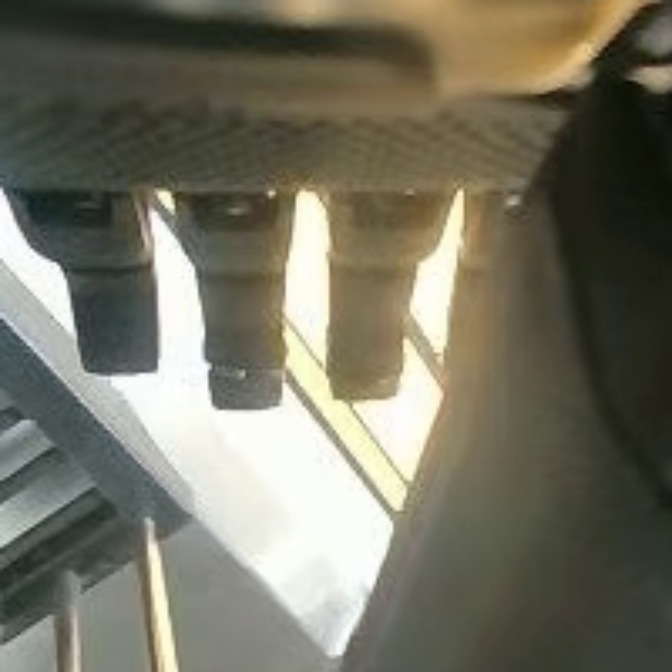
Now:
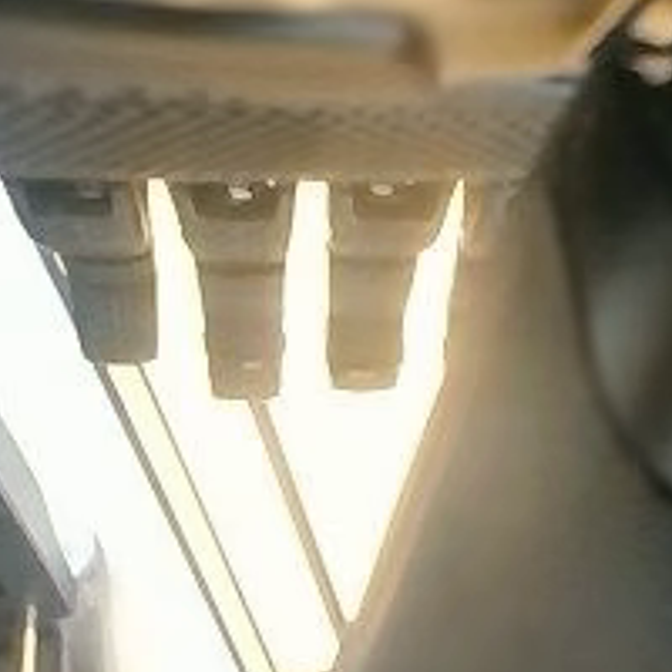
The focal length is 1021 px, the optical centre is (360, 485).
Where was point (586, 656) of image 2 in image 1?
on the gripper
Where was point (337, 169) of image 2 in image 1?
on the gripper
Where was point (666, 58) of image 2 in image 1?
on the gripper
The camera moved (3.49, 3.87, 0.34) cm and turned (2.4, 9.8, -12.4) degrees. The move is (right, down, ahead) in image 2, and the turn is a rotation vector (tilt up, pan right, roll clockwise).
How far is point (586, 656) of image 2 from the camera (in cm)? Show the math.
In image 1: it moves with the camera, so can't triangulate
Depth by eye: about 5.9 cm
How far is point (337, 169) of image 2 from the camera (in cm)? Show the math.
In image 1: it moves with the camera, so can't triangulate
Depth by eye: about 8.3 cm
